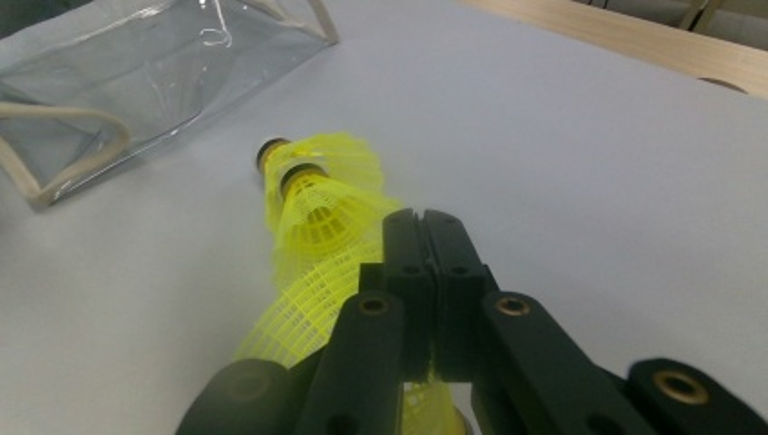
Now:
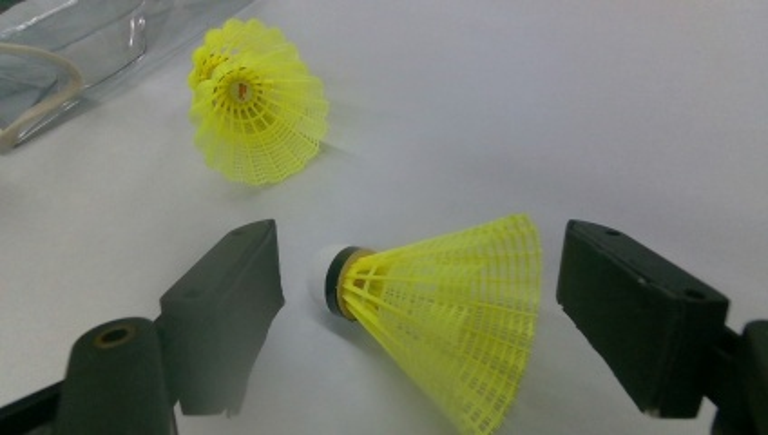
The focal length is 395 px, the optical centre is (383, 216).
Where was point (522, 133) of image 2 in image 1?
[615, 283]
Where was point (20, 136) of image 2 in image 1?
[57, 194]
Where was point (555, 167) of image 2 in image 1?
[654, 337]
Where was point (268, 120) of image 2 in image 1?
[337, 228]
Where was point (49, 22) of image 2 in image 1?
[93, 48]
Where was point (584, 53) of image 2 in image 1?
[676, 187]
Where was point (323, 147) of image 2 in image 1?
hidden
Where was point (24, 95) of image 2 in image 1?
[64, 140]
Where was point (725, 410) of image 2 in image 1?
on the gripper
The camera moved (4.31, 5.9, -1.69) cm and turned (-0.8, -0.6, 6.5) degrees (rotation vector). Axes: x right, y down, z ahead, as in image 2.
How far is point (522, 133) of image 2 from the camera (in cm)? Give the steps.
Match in image 1: (615, 283)
Lens distortion: small
Without the rotation = (615, 283) rotated by (0.8, 0.6, -6.5) degrees = (626, 251)
Parallax in y = 251 - 133 = 118 px
Pixels from centre = 251 - 216 = 35 px
Depth = (focal length · move down - pixels from centre · move ahead) / parallax = (395 · 5.9 - 35 · (-1.69)) / 118 = (2330.5 - (-59.15)) / 118 = 2389.65 / 118 = 20.3 cm
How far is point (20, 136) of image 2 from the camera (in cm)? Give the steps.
Match in image 1: (57, 194)
Lens distortion: small
Without the rotation = (57, 194) rotated by (0.8, 0.6, -6.5) degrees = (63, 225)
Parallax in y = 225 - 136 = 89 px
Pixels from centre = 225 - 216 = 9 px
Depth = (focal length · move down - pixels from centre · move ahead) / parallax = (395 · 5.9 - 9 · (-1.69)) / 89 = (2330.5 - (-15.21)) / 89 = 2345.71 / 89 = 26.4 cm
